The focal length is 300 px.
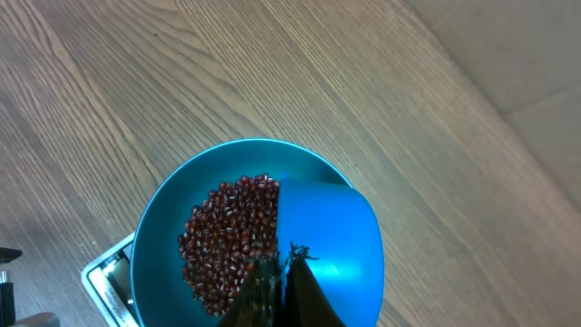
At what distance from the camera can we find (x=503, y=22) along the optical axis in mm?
307

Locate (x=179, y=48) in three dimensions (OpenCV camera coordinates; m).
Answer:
(-0.121, -0.127, 0.327)

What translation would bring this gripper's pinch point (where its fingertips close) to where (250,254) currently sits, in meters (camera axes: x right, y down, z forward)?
(-0.031, 0.041, 0.147)

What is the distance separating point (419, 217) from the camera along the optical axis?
0.329m

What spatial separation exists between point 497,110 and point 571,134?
0.251 ft

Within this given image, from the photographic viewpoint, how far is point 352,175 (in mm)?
328

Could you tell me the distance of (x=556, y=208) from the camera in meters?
0.355

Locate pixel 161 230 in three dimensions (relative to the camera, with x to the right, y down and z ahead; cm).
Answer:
(-9.4, 5.1, 21.8)

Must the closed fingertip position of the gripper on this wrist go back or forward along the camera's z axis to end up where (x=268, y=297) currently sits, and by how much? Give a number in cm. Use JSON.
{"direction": "back", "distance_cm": 3.0}

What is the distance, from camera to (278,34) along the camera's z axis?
0.347 metres

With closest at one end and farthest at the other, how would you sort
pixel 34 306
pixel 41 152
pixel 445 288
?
pixel 34 306 → pixel 41 152 → pixel 445 288

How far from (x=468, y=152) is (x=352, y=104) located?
0.153 metres

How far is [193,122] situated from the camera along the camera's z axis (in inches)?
12.34

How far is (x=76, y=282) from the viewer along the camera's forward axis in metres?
0.270

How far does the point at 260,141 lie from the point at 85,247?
8.12 inches

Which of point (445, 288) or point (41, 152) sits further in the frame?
point (445, 288)

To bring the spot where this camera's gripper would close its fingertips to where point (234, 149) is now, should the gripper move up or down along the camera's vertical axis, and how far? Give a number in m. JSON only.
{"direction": "up", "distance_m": 0.044}

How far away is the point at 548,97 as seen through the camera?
1.035ft

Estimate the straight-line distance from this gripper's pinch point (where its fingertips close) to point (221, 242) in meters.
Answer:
0.162

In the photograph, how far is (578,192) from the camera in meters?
0.349

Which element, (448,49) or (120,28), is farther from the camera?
(448,49)

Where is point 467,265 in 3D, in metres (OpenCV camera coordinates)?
(0.200, 0.116, 0.326)

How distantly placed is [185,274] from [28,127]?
0.725 ft

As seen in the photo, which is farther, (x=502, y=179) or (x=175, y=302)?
(x=502, y=179)

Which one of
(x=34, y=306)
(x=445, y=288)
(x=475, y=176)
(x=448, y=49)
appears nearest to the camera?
(x=34, y=306)

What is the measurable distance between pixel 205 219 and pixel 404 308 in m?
0.227

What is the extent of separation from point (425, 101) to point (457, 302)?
0.231 m
